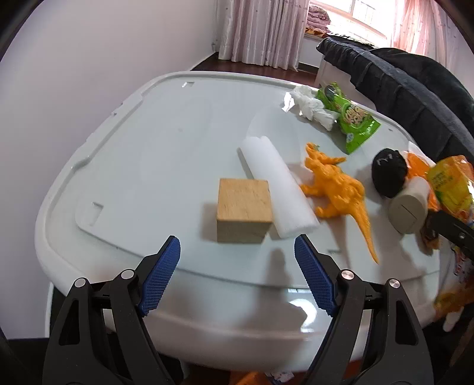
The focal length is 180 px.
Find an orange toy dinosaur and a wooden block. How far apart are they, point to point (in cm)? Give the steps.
Orange toy dinosaur: pixel (344, 191), depth ~ 13.3 cm
Wooden block: pixel (244, 203), depth ~ 11.7 cm
Offset in the image plane ~ 8.4 cm
Depth offset = 13.3 - 11.7 = 1.6 cm
Straight-line distance = sqrt(offset in the image plane**2 + depth offset**2) = sqrt(8.4**2 + 1.6**2) = 8.6 cm
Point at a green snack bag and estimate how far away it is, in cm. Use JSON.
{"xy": [358, 123], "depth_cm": 20.4}
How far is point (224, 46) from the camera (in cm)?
139.5
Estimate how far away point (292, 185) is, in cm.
15.5
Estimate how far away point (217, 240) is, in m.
0.133
